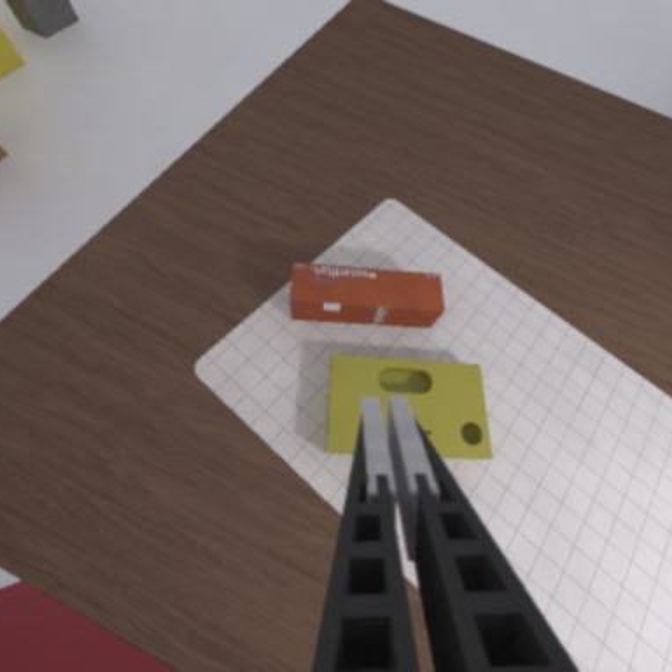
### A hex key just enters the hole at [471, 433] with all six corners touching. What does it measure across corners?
2.5 centimetres

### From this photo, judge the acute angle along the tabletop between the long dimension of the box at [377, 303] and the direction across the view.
2 degrees

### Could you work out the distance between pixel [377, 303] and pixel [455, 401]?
14.3 centimetres

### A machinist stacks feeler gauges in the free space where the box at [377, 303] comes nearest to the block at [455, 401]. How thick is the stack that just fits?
5.2 centimetres

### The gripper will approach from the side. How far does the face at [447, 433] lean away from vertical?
90 degrees

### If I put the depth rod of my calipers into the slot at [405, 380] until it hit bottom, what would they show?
1.8 centimetres

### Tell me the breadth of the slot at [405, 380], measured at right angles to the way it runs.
2.9 centimetres

